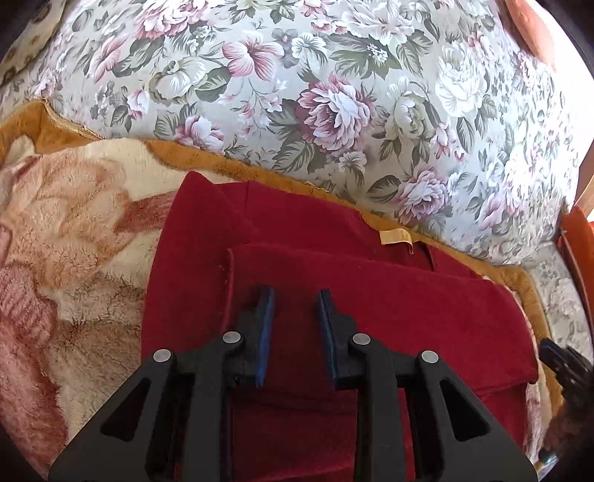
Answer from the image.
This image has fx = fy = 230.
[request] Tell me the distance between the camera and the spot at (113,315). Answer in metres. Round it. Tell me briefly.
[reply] I'd say 0.09 metres.
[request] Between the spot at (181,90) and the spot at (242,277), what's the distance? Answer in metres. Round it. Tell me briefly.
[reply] About 0.21 metres, straight-line.
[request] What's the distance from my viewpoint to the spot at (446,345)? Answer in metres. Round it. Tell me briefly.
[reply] 0.14 metres from the camera.
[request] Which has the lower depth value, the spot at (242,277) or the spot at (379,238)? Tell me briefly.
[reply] The spot at (242,277) is closest.
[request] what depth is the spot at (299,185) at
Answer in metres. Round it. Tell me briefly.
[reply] Depth: 0.24 metres.
